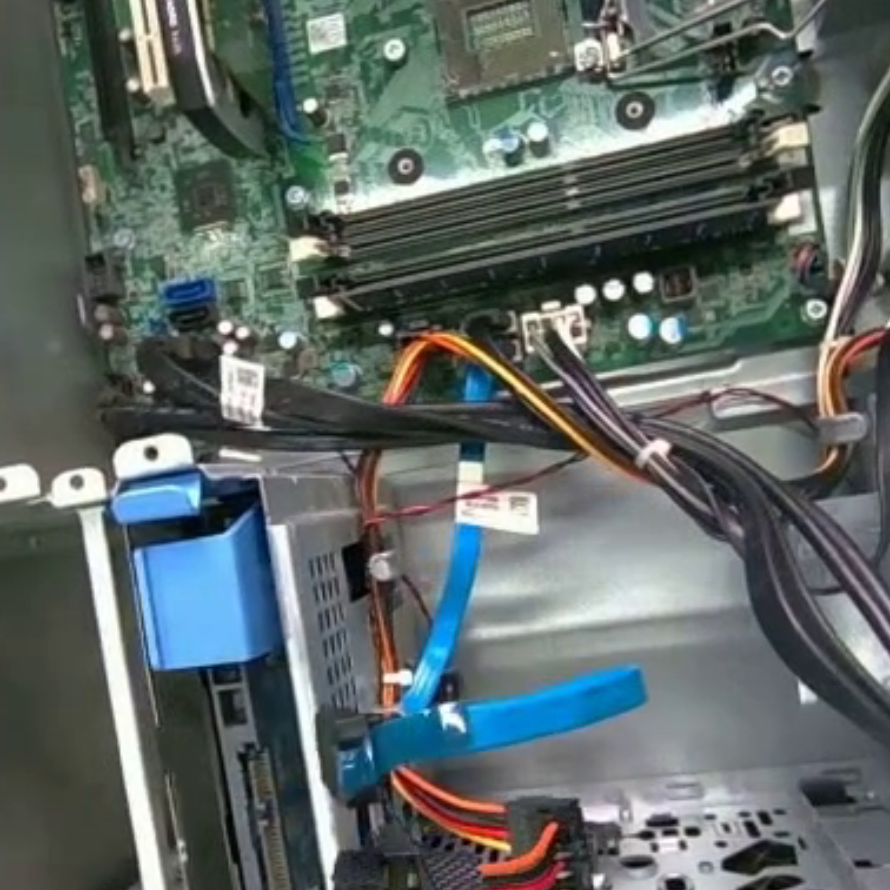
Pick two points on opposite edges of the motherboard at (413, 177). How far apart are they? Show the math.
True span: about 24.4 cm
Edge pixels: (78, 177), (811, 177)
Apparent span = 811 - 78 = 733 px
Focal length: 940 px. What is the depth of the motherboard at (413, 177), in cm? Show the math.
Distance = focal length * true span / apparent span = 940 * 24.4 / 733 = 31.3 cm
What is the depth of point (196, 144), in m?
0.333
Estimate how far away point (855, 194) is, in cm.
28.1
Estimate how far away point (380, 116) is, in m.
0.317
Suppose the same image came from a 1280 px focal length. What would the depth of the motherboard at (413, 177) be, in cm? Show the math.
Distance = focal length * true span / apparent span = 1280 * 24.4 / 733 = 42.6 cm
